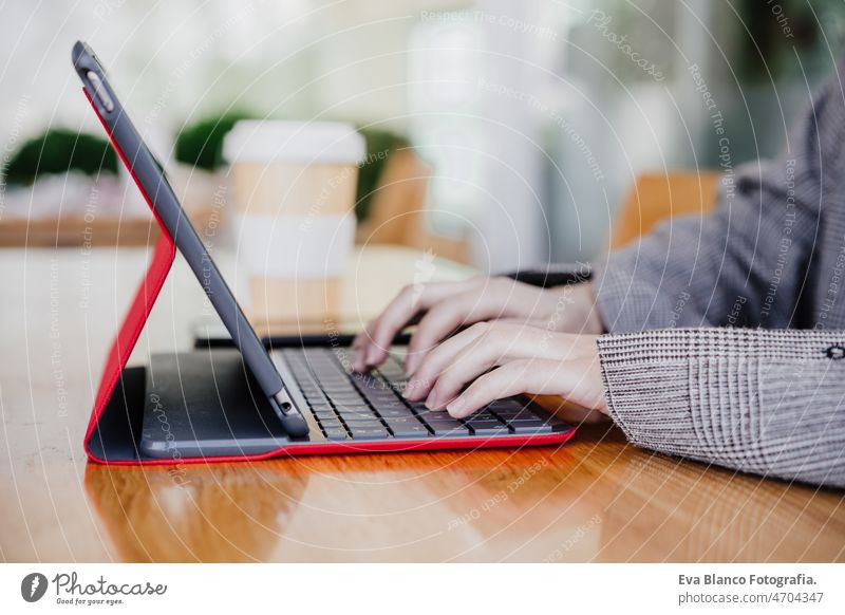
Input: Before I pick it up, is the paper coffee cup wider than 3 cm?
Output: Yes.
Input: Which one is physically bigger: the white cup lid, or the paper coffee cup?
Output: The paper coffee cup.
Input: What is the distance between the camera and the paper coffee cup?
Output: Roughly 84.7 cm.
